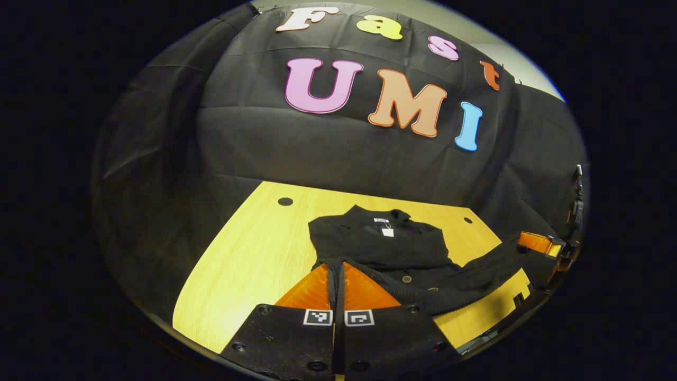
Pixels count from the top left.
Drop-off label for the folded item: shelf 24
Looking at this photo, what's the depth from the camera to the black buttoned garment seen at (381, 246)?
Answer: Approximately 36.6 centimeters.
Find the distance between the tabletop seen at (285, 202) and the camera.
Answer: Approximately 52.5 centimeters.
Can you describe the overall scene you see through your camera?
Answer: Through a round fisheye view, I see a black garment spread on a light wooden table, with my orange-tipped gripper fingers in front of it. Behind the table hangs a dark cloth backdrop with colourful letters spelling 'Fast UMI'. Another orange-tipped device is visible at the right edge.
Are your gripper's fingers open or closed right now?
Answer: Nearly or fully closed
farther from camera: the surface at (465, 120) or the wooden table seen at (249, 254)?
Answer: The surface at (465, 120).
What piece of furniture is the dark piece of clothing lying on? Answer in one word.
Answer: Table
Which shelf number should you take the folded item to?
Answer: Shelf 24
